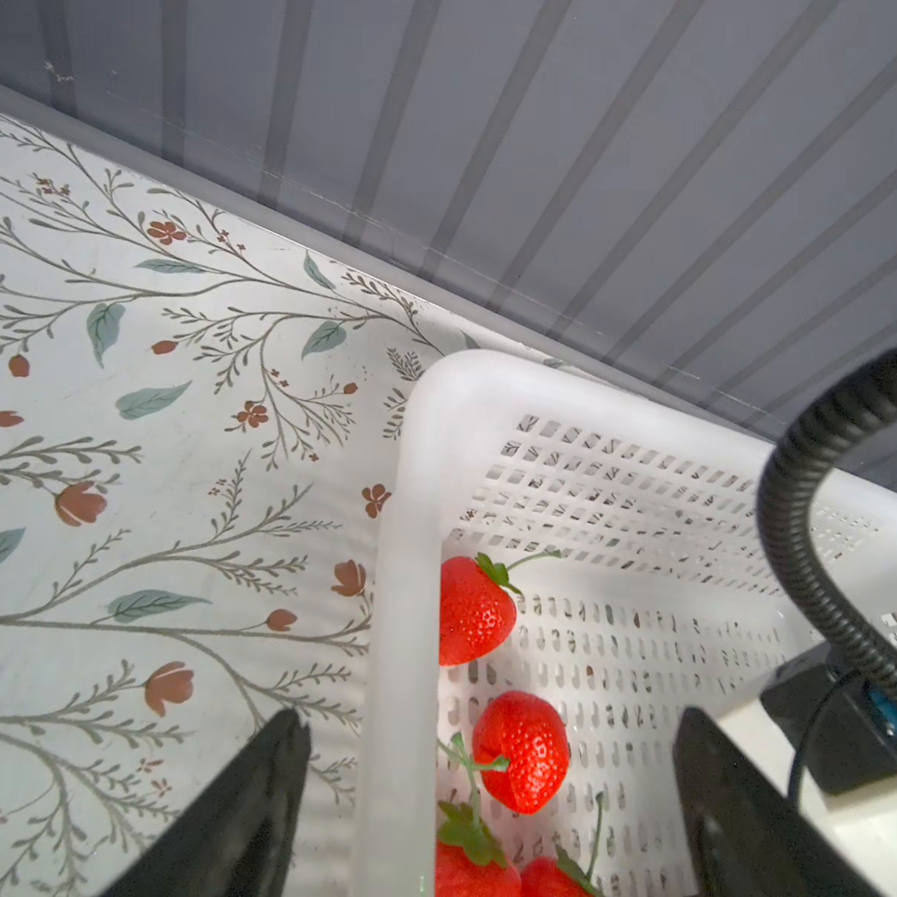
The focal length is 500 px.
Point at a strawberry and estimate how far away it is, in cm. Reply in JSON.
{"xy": [519, 730], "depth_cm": 19.2}
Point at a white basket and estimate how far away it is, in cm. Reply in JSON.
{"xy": [540, 459], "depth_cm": 20.7}
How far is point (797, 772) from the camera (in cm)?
13.5
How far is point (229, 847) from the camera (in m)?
0.068
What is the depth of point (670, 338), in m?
0.412
